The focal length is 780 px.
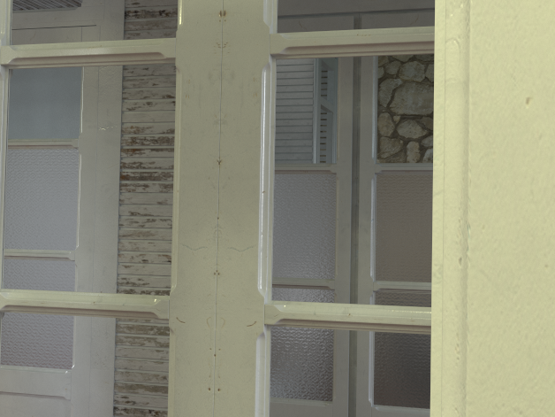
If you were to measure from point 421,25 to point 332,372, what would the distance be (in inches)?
49.5

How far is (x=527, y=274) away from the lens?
0.33m

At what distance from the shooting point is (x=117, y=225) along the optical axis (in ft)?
9.92

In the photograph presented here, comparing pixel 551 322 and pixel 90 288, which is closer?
pixel 551 322

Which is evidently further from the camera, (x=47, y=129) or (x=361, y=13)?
(x=47, y=129)

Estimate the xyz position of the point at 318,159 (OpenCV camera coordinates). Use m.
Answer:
(0.15, -0.18, 2.81)

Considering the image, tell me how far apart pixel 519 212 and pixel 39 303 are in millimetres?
1177

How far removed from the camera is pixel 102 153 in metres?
3.05

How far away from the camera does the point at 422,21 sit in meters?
2.70

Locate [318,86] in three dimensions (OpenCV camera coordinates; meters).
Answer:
(0.15, -0.44, 2.82)

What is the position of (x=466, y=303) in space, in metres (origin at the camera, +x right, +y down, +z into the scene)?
(0.08, 0.04, 0.34)

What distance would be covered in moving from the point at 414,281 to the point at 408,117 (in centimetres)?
57

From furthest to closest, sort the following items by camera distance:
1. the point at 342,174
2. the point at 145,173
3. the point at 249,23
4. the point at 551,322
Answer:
the point at 145,173
the point at 342,174
the point at 249,23
the point at 551,322

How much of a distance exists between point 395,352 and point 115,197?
1.21 metres

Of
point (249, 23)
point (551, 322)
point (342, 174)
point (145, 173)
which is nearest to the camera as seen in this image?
point (551, 322)

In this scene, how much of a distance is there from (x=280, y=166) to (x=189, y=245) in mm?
1566

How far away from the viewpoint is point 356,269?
2772mm

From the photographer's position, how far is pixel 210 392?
1.28 metres

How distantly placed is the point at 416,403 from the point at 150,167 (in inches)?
51.3

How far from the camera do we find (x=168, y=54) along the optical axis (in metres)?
1.32

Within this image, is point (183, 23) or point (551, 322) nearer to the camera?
point (551, 322)

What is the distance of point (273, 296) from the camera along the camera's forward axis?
2.85 m

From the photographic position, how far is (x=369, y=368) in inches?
108
